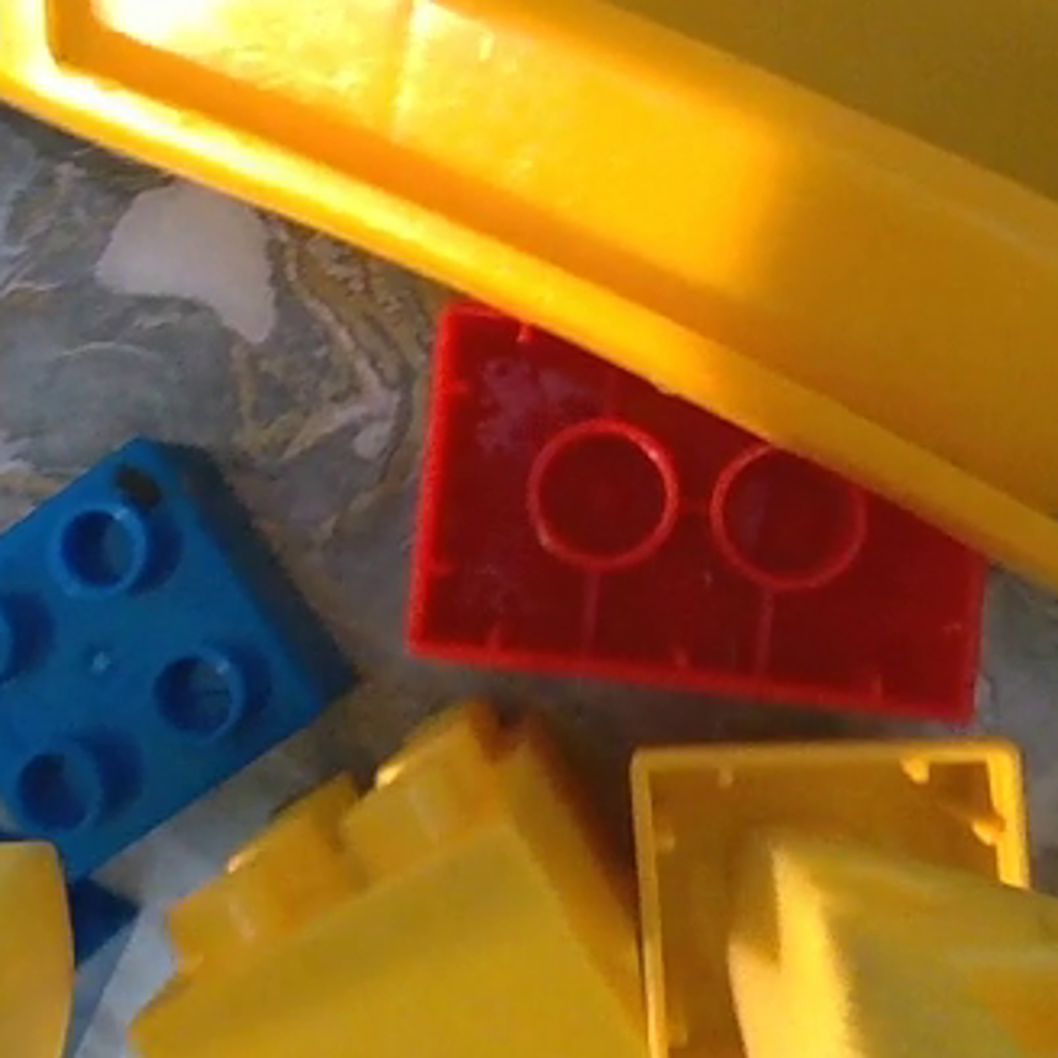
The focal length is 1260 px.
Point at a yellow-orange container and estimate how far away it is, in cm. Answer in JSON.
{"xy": [888, 40], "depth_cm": 12.6}
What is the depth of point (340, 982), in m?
0.091
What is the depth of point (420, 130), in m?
0.097
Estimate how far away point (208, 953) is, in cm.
9.6
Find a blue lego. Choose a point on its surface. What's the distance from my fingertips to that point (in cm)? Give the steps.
Where the fingertips would meet: pixel (402, 897), depth ≈ 9.3 cm
Blue lego: pixel (120, 653), depth ≈ 11.9 cm
Forward = object depth − fingertip depth = 11.9 − 9.3 = 2.6 cm
Right of the fingertips ≈ -2.6 cm
Down from the fingertips ≈ -1.3 cm
Straight-line distance = √(forward² + right² + down²) = √(2.6² + (-2.6)² + (-1.3)²) = 3.9 cm
